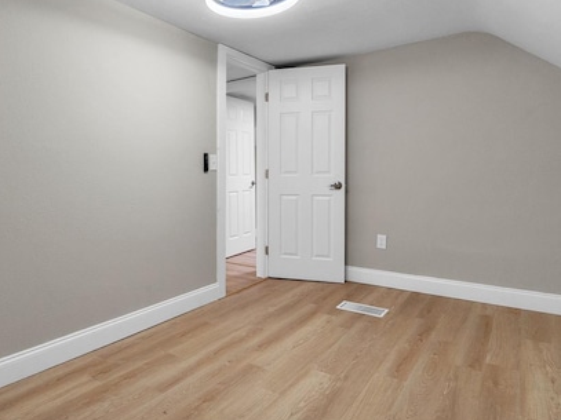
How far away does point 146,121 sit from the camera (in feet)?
8.73

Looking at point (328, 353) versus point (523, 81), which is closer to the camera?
point (328, 353)

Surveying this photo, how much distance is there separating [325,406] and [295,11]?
96.6 inches

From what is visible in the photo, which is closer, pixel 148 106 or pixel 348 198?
pixel 148 106

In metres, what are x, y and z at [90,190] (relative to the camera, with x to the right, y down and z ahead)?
(-1.20, -0.12, 2.31)

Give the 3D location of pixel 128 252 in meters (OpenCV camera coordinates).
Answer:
(-1.05, 0.29, 2.60)

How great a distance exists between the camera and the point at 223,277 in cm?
351

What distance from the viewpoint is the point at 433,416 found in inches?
76.6

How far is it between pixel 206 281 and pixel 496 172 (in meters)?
2.56

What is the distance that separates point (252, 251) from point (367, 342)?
322cm

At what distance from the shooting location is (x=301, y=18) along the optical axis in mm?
2879

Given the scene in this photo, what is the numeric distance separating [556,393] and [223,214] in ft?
7.81

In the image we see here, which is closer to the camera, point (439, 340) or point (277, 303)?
point (439, 340)

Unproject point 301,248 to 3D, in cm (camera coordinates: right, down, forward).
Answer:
(18, 38, 414)

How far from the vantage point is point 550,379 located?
2364mm

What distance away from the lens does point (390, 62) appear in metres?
3.84

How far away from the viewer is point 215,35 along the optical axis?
122 inches

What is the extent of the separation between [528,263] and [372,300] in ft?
4.01

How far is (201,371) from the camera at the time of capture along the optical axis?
2.21m

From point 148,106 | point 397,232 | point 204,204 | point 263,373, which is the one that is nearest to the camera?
point 263,373

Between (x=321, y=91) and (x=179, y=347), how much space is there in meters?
2.75

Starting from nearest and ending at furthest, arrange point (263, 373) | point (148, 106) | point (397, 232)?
point (263, 373)
point (148, 106)
point (397, 232)

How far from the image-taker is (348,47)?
3682 millimetres
